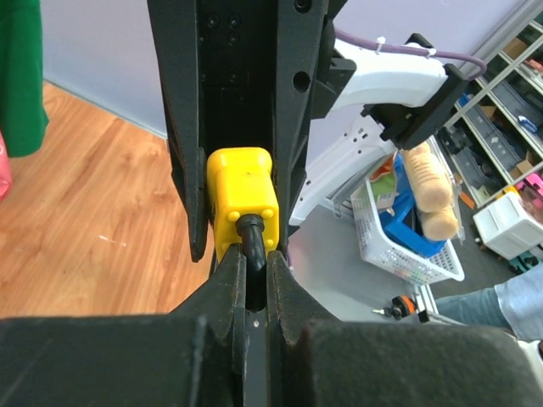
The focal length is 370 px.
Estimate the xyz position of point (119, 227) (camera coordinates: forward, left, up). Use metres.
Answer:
(0.581, 0.246, -0.039)

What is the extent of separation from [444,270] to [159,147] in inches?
27.41

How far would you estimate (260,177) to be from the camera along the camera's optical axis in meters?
0.145

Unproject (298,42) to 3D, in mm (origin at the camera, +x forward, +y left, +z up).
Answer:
(164, -12, 71)

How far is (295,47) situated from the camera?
16.4cm

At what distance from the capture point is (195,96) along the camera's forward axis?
0.528 ft

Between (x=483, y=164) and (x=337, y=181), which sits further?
(x=483, y=164)

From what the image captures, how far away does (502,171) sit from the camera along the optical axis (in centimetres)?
388.6

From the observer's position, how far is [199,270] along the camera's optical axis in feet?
2.010

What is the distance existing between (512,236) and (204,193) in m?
3.703

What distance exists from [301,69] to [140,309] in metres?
0.456

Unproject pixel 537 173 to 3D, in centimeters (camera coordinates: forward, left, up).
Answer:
(360.8, -257.4, 29.2)

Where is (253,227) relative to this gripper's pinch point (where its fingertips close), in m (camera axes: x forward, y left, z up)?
(-0.015, 0.001, 0.011)

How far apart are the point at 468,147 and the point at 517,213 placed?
1510 mm

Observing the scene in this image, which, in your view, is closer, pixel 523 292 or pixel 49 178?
pixel 49 178

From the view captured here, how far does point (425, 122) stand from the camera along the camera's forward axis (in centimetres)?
48.0

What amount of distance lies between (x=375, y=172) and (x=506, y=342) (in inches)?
35.75

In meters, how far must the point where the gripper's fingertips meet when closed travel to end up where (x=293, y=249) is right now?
0.634

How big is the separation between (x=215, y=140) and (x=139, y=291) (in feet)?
1.319

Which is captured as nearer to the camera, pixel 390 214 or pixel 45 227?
pixel 45 227

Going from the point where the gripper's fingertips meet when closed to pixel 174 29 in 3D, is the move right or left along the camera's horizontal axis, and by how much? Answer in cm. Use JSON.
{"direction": "left", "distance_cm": 3.6}

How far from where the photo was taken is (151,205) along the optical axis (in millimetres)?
645

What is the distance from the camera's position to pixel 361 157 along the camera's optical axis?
20.69 inches

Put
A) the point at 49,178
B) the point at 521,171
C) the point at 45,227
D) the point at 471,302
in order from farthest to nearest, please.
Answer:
1. the point at 521,171
2. the point at 471,302
3. the point at 49,178
4. the point at 45,227

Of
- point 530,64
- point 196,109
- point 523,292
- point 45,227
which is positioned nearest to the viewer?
point 196,109

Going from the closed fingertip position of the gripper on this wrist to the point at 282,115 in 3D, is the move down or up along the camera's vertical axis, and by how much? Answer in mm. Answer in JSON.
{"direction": "up", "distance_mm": 59}

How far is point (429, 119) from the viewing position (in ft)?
1.562
